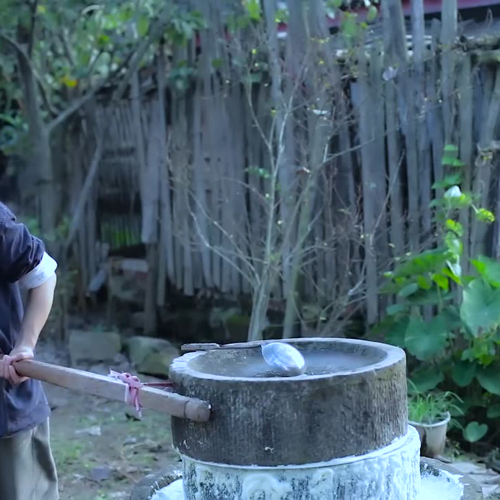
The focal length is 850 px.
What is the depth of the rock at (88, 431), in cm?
544.3
